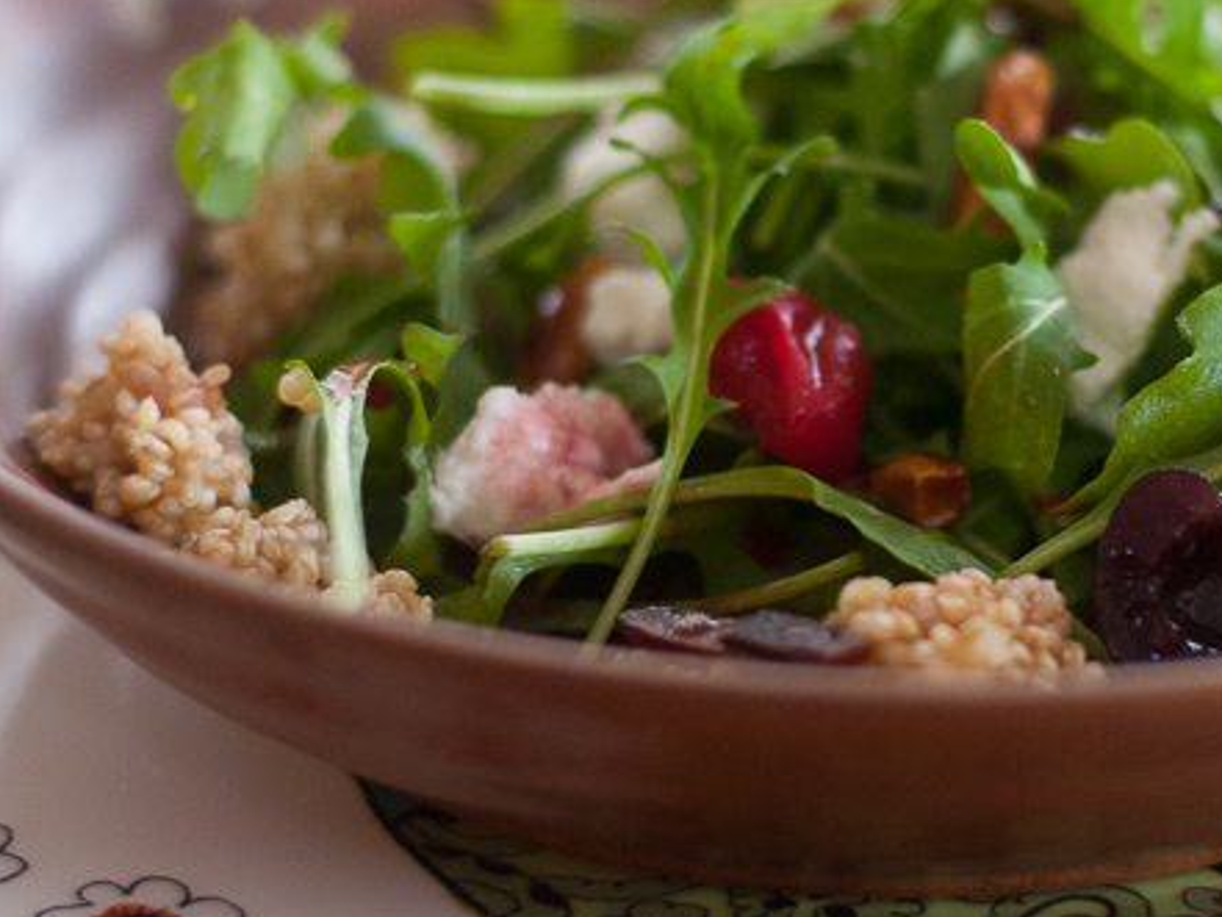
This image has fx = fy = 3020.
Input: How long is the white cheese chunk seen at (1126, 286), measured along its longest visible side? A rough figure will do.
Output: Roughly 2 cm.
